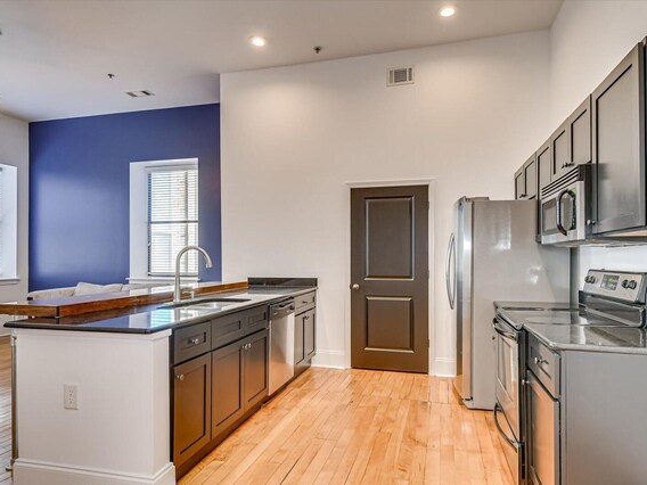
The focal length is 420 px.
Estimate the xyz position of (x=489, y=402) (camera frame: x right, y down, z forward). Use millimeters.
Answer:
(1360, 1313, 3409)

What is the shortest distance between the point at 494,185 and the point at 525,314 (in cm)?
212

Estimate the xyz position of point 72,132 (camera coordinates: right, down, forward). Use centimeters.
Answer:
(-407, -178, 683)

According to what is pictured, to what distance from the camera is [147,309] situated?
2898 millimetres

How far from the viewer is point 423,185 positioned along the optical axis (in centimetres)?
456

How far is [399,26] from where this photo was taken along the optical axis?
4.13m

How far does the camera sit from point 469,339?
3.49 metres

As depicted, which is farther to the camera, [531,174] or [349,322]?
[349,322]

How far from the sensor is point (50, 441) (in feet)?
7.48

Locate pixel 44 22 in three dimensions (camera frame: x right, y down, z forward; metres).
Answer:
(-2.67, -2.12, 4.05)

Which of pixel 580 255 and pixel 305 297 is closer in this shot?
pixel 580 255

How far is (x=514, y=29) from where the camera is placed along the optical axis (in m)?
4.22

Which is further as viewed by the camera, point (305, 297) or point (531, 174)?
point (305, 297)

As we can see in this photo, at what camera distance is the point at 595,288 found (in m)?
2.65

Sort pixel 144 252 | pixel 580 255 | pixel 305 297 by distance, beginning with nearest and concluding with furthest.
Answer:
1. pixel 580 255
2. pixel 305 297
3. pixel 144 252

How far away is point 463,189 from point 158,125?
461 centimetres

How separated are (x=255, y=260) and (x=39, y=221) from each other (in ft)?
14.2

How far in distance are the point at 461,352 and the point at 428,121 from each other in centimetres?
249

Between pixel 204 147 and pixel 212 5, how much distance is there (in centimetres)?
256

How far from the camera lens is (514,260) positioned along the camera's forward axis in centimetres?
336

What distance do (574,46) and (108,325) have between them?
13.1 ft

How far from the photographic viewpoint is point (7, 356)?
5223mm

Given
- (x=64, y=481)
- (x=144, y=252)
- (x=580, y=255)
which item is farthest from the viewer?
(x=144, y=252)
